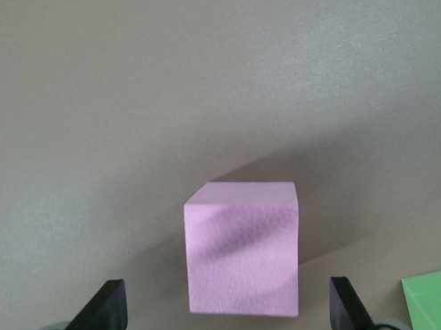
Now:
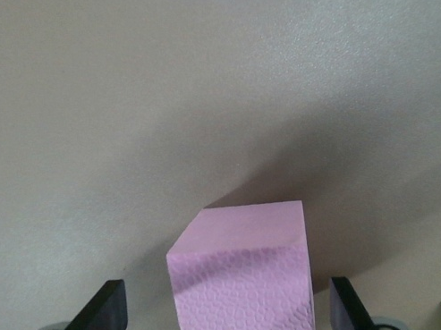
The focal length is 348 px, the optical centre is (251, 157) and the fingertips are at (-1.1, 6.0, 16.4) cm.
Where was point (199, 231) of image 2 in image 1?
[208, 194]
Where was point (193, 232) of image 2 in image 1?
[203, 194]
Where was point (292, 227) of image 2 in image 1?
[286, 196]
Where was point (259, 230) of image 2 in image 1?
[260, 196]
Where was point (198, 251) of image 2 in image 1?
[209, 204]
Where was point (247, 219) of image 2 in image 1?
[248, 190]
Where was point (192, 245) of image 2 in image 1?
[204, 201]
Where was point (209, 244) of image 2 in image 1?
[218, 201]
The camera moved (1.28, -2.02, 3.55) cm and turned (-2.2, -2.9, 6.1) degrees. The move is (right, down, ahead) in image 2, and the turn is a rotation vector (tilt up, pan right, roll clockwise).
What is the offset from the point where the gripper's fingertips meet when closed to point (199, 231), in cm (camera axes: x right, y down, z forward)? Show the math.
In image 1: (208, 194)
Lens distortion: small
Without the rotation = (208, 194) rotated by (2.2, 2.9, -6.1) degrees = (229, 184)
Shift in y = 184 − 231 = -47 px
Pixels from centre = 184 − 157 = 27 px
Depth = (focal length × move down − pixels from centre × move ahead) ÷ shift = (348 × (-2.02) − 27 × 3.55) ÷ (-47) = (-702.96 − 95.85) ÷ (-47) = -798.81 ÷ (-47) = 17.0 cm
Right of the camera = (x − centre x) × depth ÷ focal length = (199 − 251) × 17.0 ÷ 348 = -2.5 cm
Down from the camera = (y − centre y) × depth ÷ focal length = (231 − 157) × 17.0 ÷ 348 = 3.6 cm
Offset = (right, down, depth) − fingertips = (-2.5, 3.6, 17.0) − (-1.1, 6.0, 16.4) = (-1.4, -2.4, 0.6) cm
Is that point where the fingertips would close? no
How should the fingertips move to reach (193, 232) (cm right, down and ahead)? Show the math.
In image 1: (203, 194)
Lens distortion: small
Without the rotation = (203, 194) rotated by (2.2, 2.9, -6.1) degrees = (224, 184)
Shift in y = 184 − 232 = -48 px
Pixels from centre = 184 − 157 = 27 px
Depth = (focal length × move down − pixels from centre × move ahead) ÷ shift = (348 × (-2.02) − 27 × 3.55) ÷ (-48) = (-702.96 − 95.85) ÷ (-48) = -798.81 ÷ (-48) = 16.6 cm
Right of the camera = (x − centre x) × depth ÷ focal length = (193 − 251) × 16.6 ÷ 348 = -2.8 cm
Down from the camera = (y − centre y) × depth ÷ focal length = (232 − 157) × 16.6 ÷ 348 = 3.6 cm
Offset = (right, down, depth) − fingertips = (-2.8, 3.6, 16.6) − (-1.1, 6.0, 16.4) = (-1.7, -2.4, 0.2) cm
Is that point where the fingertips would close? no
